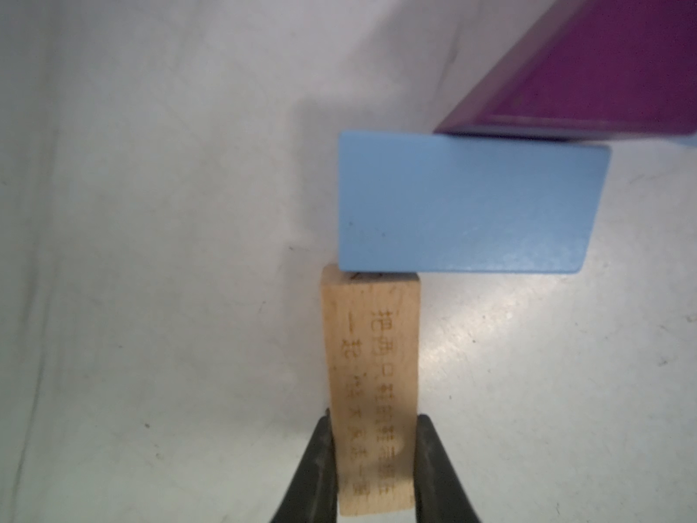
Depth to the tan block at (372, 385), please. (Unit: cm) -> 7.2 centimetres
Please report the distance between the lens and pixel (319, 440). (Unit: cm) -> 7.6 centimetres
Kindly provide the distance between pixel (282, 380) and the tan block at (372, 385). (Unit: cm) -> 3.4 centimetres
Which object lies further away from the lens, pixel (26, 50) or pixel (191, 444)? -> Pixel (191, 444)
From this vantage point, how far off is pixel (661, 334) (cm)? -> 8.7 centimetres
